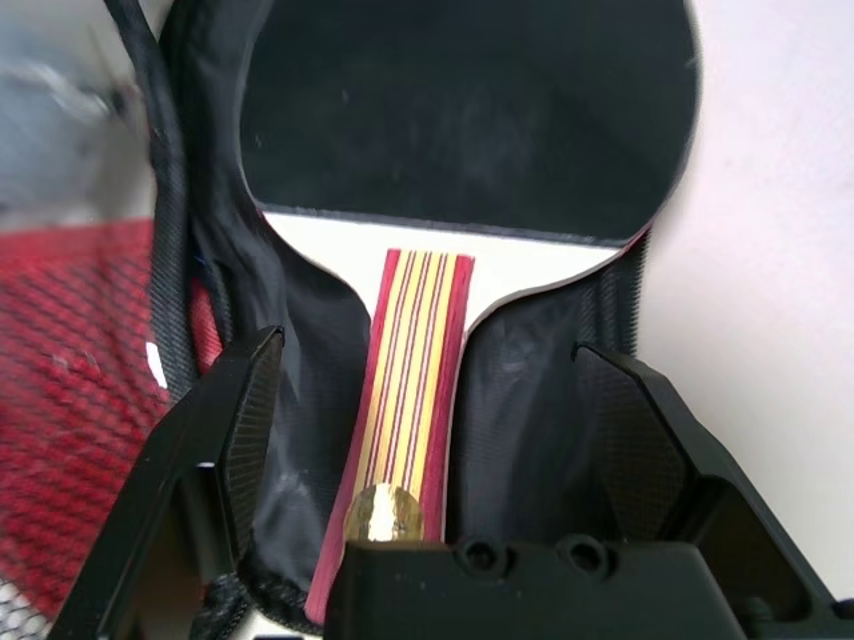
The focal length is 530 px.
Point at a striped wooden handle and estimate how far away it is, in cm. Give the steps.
Pixel: (395, 476)
Opposite edges: (354, 431), (445, 452)
Size in the image = sqrt((445 - 354)^2 + (452 - 431)^2) = 93 px
Physical size: about 2.7 cm
Distance from the camera = focal length * physical size / size in the image = 530 * 2.7 / 93 = 15.4 cm
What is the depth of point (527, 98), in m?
0.17
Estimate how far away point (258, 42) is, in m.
0.18
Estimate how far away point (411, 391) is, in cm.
15.0
